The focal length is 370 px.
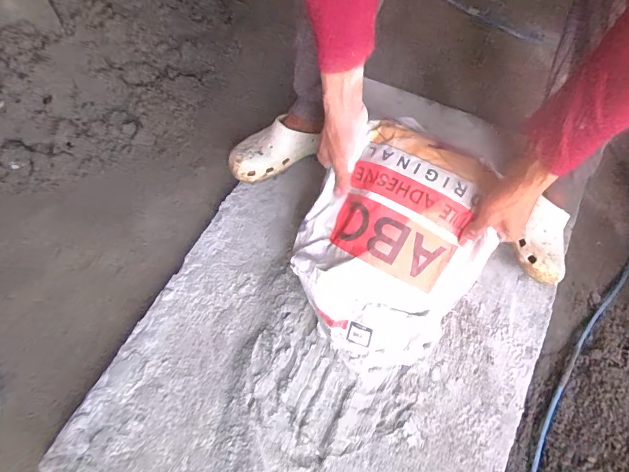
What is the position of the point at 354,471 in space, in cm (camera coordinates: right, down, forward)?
(6.1, 34.9, 54.9)

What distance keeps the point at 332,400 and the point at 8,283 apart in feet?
2.15

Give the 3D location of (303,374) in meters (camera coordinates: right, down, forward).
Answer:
(-0.014, 0.221, 0.602)

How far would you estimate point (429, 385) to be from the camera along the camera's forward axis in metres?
0.56

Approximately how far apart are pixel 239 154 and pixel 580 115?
1.856ft

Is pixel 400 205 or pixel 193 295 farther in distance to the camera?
pixel 193 295

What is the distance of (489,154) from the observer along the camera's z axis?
785 millimetres

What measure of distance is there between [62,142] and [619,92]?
0.95 metres

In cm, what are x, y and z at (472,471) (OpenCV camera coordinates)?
(24.4, 36.1, 54.6)

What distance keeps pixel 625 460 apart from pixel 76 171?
1107 mm

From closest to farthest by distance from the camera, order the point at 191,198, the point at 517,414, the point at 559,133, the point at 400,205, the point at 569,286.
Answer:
the point at 559,133, the point at 400,205, the point at 517,414, the point at 569,286, the point at 191,198

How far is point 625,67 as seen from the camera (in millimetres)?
298

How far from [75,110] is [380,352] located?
0.80m

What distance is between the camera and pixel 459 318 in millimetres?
608

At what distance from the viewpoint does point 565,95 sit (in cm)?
36.3

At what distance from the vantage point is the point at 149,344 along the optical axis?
2.190 ft

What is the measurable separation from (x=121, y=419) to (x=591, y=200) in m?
0.94

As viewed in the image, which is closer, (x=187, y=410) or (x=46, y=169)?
(x=187, y=410)

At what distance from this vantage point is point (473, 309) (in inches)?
25.24

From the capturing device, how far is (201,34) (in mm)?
939

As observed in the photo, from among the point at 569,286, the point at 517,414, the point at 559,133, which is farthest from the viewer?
the point at 569,286

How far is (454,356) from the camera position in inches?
22.62

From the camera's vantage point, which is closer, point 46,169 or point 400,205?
point 400,205
